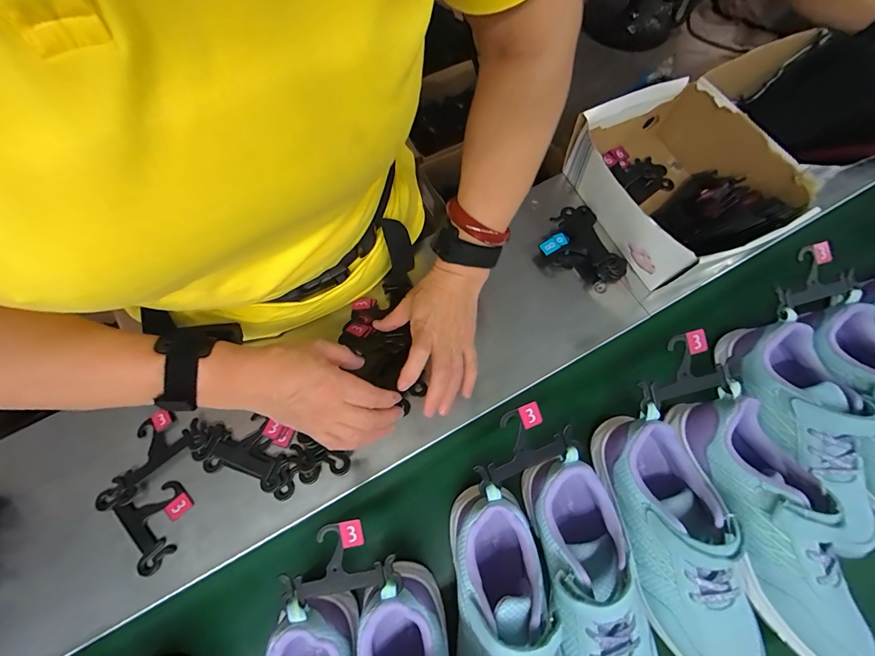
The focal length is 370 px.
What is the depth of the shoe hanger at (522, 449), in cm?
34.3
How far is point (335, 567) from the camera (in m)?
0.31
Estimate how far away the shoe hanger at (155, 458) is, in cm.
39.7
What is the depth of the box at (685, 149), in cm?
47.0
